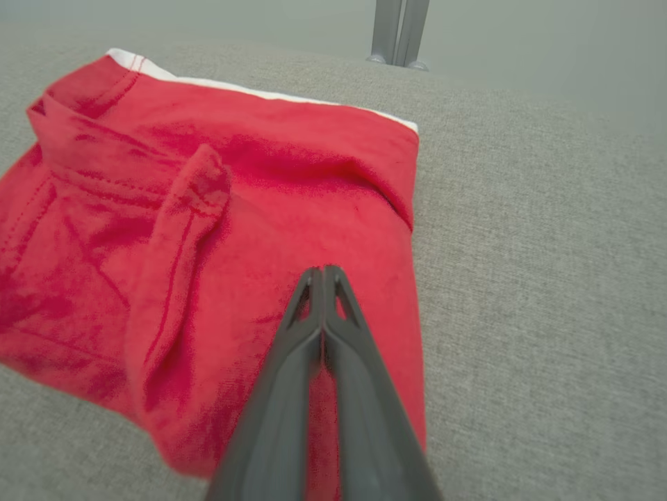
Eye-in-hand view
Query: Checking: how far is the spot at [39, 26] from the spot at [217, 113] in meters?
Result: 0.377 meters
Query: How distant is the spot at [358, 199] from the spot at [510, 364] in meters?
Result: 0.086 meters
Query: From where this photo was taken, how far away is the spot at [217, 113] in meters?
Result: 0.134 meters
